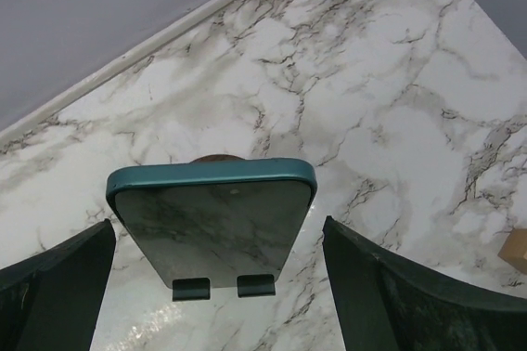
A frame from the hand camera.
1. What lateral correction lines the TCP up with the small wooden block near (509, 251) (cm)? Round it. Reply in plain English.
For the small wooden block near (509, 251): 21cm to the right.
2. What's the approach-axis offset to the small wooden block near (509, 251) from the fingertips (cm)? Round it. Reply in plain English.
5cm or so.
